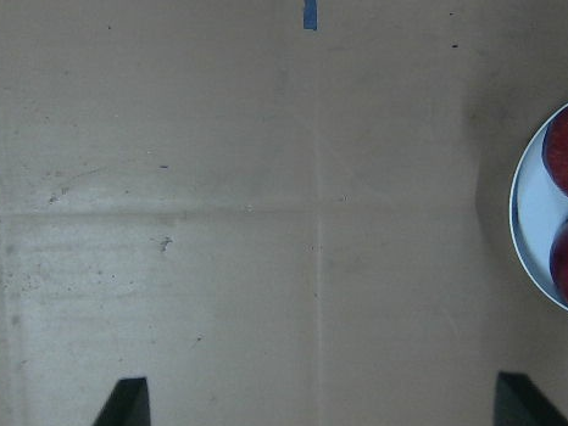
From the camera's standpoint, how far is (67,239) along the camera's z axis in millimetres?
447

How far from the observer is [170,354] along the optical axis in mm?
461

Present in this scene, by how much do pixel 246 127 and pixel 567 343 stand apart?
1.002 feet

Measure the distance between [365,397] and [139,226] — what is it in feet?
0.743

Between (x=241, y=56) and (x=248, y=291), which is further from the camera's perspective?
(x=248, y=291)

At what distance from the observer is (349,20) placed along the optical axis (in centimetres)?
41.8

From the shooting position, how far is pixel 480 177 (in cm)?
43.6

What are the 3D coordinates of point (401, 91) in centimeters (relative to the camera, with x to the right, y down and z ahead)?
(8.9, -9.2, 42.6)

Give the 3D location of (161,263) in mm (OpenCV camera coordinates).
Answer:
(-97, 40, 449)

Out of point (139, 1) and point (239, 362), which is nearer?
point (139, 1)

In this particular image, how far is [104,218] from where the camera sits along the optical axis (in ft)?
1.456

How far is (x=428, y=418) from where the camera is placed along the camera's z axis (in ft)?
1.537

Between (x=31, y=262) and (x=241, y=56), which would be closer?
(x=241, y=56)

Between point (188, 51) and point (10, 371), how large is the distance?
0.297 m

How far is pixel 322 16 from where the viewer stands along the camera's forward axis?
41.7 centimetres

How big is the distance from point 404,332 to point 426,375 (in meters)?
0.040

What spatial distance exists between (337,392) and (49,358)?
9.23 inches

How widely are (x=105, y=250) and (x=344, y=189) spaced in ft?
0.636

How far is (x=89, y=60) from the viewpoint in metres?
0.424

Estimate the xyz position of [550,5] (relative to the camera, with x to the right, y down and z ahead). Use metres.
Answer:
(0.197, -0.154, 0.415)

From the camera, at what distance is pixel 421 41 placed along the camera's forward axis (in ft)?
1.377
